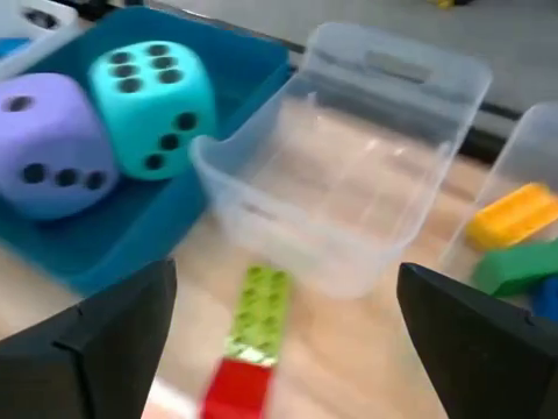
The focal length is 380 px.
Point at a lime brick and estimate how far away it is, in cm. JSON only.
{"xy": [258, 313], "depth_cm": 24.7}
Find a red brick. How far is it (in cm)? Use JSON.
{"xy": [231, 390], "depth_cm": 21.9}
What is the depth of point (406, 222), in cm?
29.1
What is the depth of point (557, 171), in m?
0.283
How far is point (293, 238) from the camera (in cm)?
23.3
